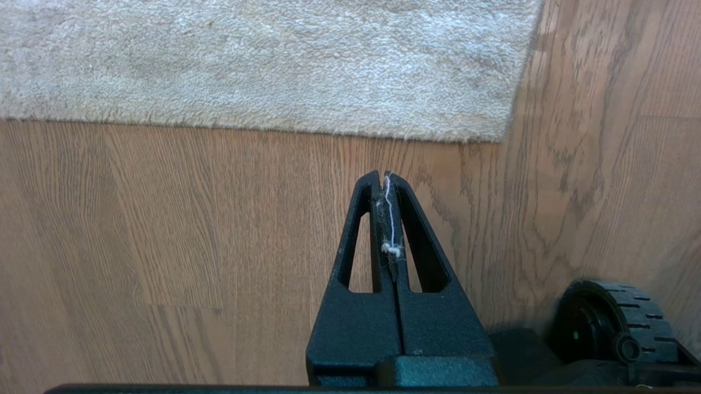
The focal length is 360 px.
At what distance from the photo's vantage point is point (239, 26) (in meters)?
0.377

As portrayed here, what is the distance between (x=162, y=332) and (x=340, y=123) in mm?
456

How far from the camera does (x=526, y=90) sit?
15.92 inches

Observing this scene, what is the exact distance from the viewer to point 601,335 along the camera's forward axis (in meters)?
0.420

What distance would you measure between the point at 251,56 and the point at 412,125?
0.631 feet

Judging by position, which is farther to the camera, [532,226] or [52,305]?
[52,305]

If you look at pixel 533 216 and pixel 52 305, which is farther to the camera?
pixel 52 305

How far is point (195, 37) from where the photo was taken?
382mm

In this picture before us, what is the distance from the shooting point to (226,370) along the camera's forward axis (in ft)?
1.978

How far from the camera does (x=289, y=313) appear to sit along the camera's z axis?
54.6 centimetres

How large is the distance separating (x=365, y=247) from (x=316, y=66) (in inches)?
9.59

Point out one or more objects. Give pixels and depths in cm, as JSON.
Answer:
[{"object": "wheel", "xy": [608, 317], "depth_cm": 42.6}]

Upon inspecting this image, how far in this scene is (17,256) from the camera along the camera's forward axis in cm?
53.6

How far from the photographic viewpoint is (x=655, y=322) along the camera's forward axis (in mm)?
404

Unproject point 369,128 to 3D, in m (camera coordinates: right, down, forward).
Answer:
(0.021, -0.085, 0.406)

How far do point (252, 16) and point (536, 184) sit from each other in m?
0.390

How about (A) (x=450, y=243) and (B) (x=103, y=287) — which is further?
(B) (x=103, y=287)

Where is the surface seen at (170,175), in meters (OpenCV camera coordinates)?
(-0.234, -0.035, 0.460)
